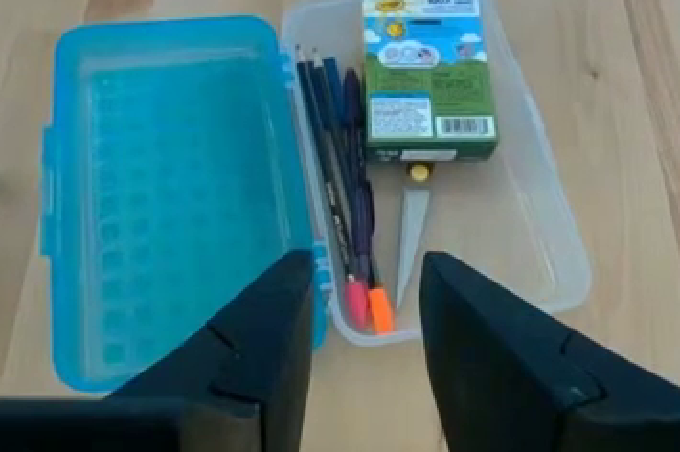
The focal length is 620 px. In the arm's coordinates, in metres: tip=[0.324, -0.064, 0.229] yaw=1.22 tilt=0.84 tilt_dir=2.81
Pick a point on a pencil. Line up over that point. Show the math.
Pencil: at (338, 200)
Going straight down, the gripper lands at: (346, 432)
Gap right in the picture ≈ -0.001 m
Gap up in the picture ≈ 0.123 m
Picture right, in the arm's axes = (cos(yaw), sin(yaw)) = (cos(1.22), sin(1.22)) = (0.344, 0.939)
Picture up, in the arm's axes = (-sin(yaw), cos(yaw)) = (-0.939, 0.344)
Move = gap right · picture right + gap up · picture up = -0.001 · (0.344, 0.939) + 0.123 · (-0.939, 0.344) = (-0.116, 0.041) m
Target = tip + move = (0.324, -0.064) + (-0.116, 0.041) = (0.208, -0.023) m
Distance to move = √((-0.116)² + 0.041²) = 0.123 m
Lined up before moving (within 0.02 m)? 0.123 ≥ 0.02, so no
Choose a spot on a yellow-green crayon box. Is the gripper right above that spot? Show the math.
Yellow-green crayon box: at (424, 69)
Going straight down, the gripper lands at: (346, 432)
Gap right in the picture ≈ 0.049 m
Gap up in the picture ≈ 0.188 m
Picture right, in the arm's axes = (cos(yaw), sin(yaw)) = (cos(1.22), sin(1.22)) = (0.344, 0.939)
Picture up, in the arm's axes = (-sin(yaw), cos(yaw)) = (-0.939, 0.344)
Move = gap right · picture right + gap up · picture up = 0.049 · (0.344, 0.939) + 0.188 · (-0.939, 0.344) = (-0.160, 0.111) m
Target = tip + move = (0.324, -0.064) + (-0.160, 0.111) = (0.164, 0.047) m
Distance to move = √((-0.160)² + 0.111²) = 0.195 m
Lined up (within 0.02 m)? 0.195 ≥ 0.02, so no
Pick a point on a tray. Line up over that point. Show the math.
Tray: at (548, 240)
Going straight down, the gripper lands at: (346, 432)
Gap right in the picture ≈ 0.119 m
Gap up in the picture ≈ 0.100 m
Picture right, in the arm's axes = (cos(yaw), sin(yaw)) = (cos(1.22), sin(1.22)) = (0.344, 0.939)
Picture up, in the arm's axes = (-sin(yaw), cos(yaw)) = (-0.939, 0.344)
Move = gap right · picture right + gap up · picture up = 0.119 · (0.344, 0.939) + 0.100 · (-0.939, 0.344) = (-0.053, 0.146) m
Target = tip + move = (0.324, -0.064) + (-0.053, 0.146) = (0.271, 0.082) m
Distance to move = √((-0.053)² + 0.146²) = 0.155 m
Lined up before moving (within 0.02 m)? 0.155 ≥ 0.02, so no
